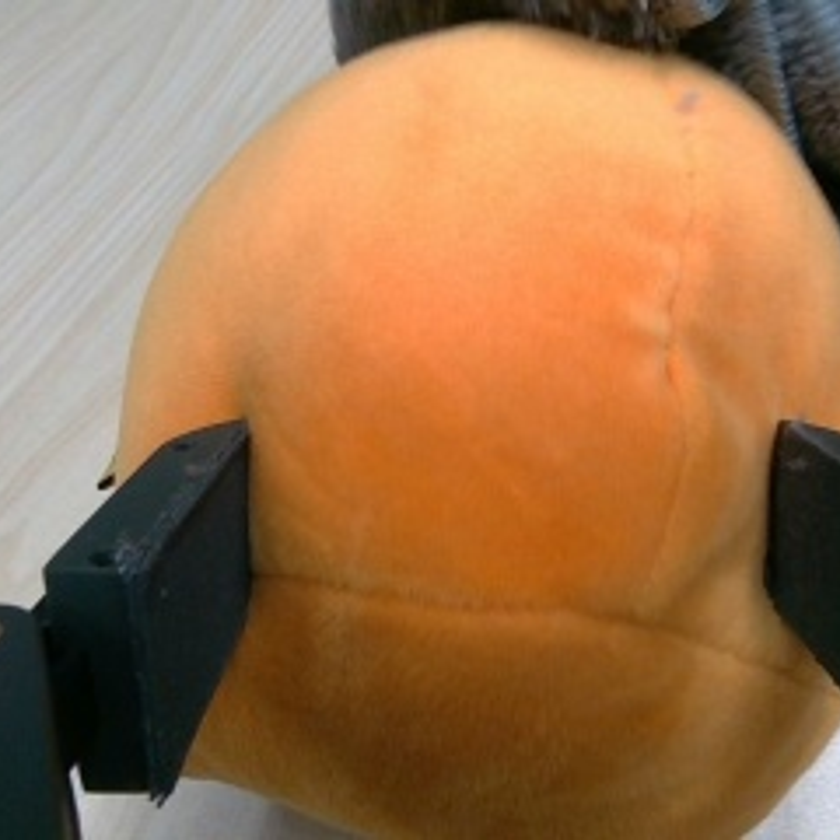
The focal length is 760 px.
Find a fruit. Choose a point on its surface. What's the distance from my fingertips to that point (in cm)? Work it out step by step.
Where the fingertips would meet: pixel (509, 470), depth ≈ 11.4 cm
Fruit: pixel (498, 435), depth ≈ 8.1 cm
Forward = object depth − fingertip depth = 8.1 − 11.4 = -3.3 cm
Right of the fingertips ≈ -0.4 cm
Down from the fingertips ≈ -0.6 cm
Straight-line distance = √(forward² + right² + down²) = √((-3.3)² + (-0.4)² + (-0.6)²) = 3.4 cm
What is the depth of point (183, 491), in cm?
7.5
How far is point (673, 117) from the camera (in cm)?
9.5
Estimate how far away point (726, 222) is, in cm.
8.8
